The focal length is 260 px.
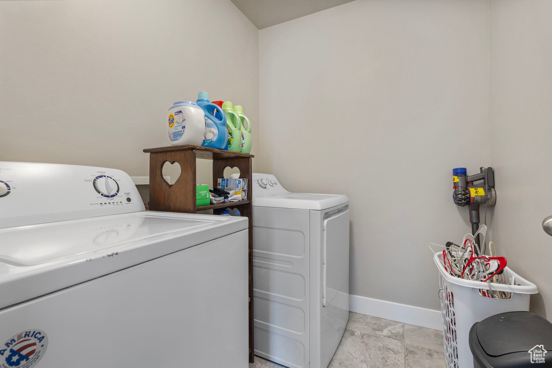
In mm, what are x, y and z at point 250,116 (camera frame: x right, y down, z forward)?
(-227, -598, 2305)

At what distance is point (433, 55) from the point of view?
5.94 feet

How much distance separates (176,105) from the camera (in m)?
1.13

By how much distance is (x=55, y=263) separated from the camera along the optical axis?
0.42 meters

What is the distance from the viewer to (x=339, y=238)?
159 cm

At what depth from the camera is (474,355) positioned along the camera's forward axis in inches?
25.2

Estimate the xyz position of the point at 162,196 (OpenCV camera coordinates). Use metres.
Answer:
(-0.50, 0.05, 1.15)

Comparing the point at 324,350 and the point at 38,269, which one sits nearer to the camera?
the point at 38,269

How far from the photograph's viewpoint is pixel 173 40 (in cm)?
155

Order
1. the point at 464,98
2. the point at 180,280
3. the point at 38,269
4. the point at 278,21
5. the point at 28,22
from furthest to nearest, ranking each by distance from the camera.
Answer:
1. the point at 278,21
2. the point at 464,98
3. the point at 28,22
4. the point at 180,280
5. the point at 38,269

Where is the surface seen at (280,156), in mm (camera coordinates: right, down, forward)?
(41, -248, 2342)

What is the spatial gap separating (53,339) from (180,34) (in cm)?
168

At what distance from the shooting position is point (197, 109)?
3.64 ft

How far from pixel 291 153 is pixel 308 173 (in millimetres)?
234

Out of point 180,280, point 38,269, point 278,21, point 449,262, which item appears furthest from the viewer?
point 278,21

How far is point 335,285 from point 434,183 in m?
1.00

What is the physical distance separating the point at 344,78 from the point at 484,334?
6.16 feet

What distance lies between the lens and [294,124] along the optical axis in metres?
2.28

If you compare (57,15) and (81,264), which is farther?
(57,15)

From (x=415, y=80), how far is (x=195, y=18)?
157 cm

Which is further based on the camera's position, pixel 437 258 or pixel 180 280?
pixel 437 258

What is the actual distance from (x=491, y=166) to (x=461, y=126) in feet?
1.05

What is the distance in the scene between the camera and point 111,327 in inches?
19.3
